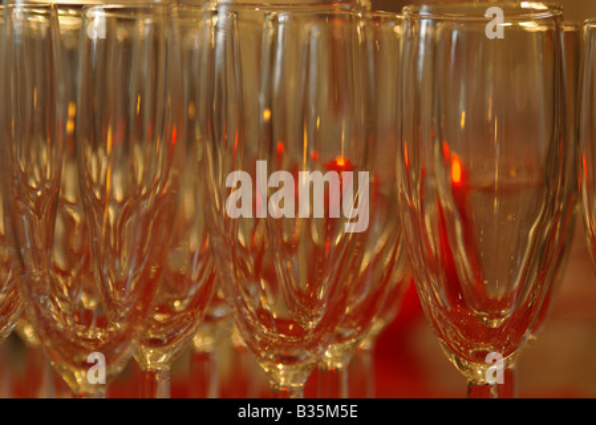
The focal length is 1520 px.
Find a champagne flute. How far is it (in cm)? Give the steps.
Pixel: (189, 217)
Edge pixels: (165, 397), (194, 9)
Span in the image = √((194 - 165)² + (397 - 9)²) = 389 px
Physical span ≈ 13.5 cm
Distance = focal length · physical span / span in the image = 1520 · 13.5 / 389 = 52.8 cm
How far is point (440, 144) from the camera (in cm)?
45.6
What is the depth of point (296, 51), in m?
0.45
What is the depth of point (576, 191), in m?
0.47
